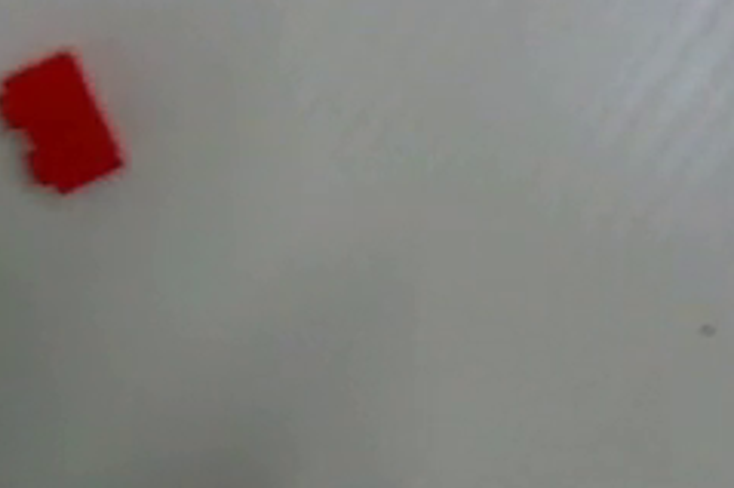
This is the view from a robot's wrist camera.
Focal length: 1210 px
[request] Tell me how long the tiny red lego near [44, 102] is, end to end. Measure in centimetres.
[reply] 1.6 cm
[request] How wide is the tiny red lego near [44, 102] from the gripper's point of view? Measure in centimetres.
[reply] 1.0 cm
[request] Range to the tiny red lego near [44, 102]?
(A) 9.3 cm
(B) 5.7 cm
(C) 24.4 cm
(D) 15.1 cm
[reply] (D)
